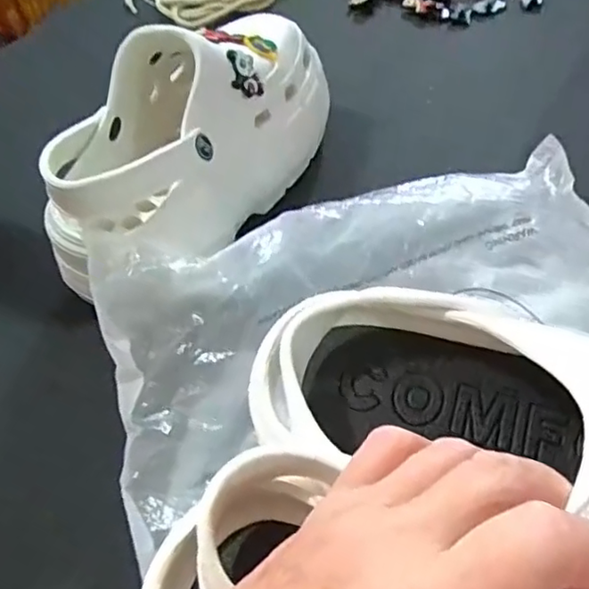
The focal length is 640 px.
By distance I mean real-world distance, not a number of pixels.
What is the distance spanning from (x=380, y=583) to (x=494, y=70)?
506mm

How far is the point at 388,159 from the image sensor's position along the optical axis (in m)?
0.49

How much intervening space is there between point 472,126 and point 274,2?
0.846ft

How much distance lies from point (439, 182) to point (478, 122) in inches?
6.93

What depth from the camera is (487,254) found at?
37.1 cm

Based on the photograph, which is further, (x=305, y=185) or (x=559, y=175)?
(x=305, y=185)

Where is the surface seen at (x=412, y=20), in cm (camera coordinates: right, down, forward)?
(11.1, -25.9, 60.6)

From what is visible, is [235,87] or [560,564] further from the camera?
[235,87]

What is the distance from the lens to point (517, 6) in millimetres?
607

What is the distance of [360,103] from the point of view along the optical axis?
51.9 cm

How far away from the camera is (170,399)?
0.32 meters

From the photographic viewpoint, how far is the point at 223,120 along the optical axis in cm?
38.7

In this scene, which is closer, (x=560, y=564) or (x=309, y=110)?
(x=560, y=564)

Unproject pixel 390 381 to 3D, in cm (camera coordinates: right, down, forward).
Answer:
(4.1, 3.7, 27.4)

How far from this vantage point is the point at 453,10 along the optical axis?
0.60 meters

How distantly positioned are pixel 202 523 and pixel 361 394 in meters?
0.09

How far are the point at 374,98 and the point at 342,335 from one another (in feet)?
0.98

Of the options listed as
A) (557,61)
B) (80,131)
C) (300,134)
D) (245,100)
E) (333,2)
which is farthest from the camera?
(333,2)

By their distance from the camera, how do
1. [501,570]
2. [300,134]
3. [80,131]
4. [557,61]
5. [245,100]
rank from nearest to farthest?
[501,570] < [80,131] < [245,100] < [300,134] < [557,61]

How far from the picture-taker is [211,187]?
1.264 feet

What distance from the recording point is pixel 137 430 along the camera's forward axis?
323 mm

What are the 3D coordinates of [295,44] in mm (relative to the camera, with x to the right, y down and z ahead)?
(1, -174, 447)

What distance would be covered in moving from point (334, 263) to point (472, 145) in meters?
0.22
